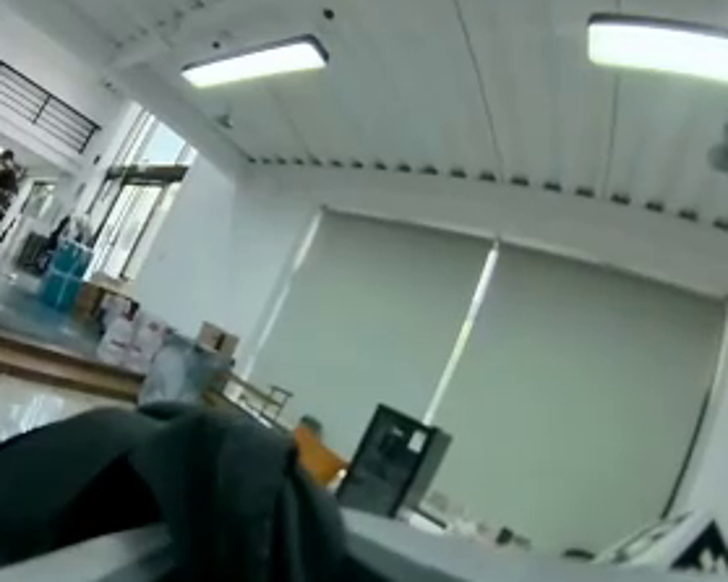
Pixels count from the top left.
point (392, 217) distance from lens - 3.49 metres
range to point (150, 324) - 3.51 metres
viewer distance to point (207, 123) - 3.62 metres
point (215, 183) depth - 4.44 metres
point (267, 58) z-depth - 2.01 metres
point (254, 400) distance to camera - 3.42 metres
